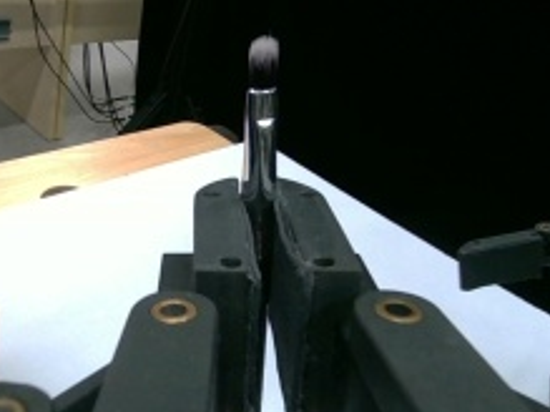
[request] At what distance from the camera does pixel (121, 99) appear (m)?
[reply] approx. 1.919m
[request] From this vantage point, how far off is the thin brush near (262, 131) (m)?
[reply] approx. 0.095m
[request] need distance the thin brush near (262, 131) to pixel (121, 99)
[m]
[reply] approx. 1.943m
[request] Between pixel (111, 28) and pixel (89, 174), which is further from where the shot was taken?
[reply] pixel (111, 28)
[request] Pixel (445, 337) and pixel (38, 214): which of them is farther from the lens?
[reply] pixel (38, 214)
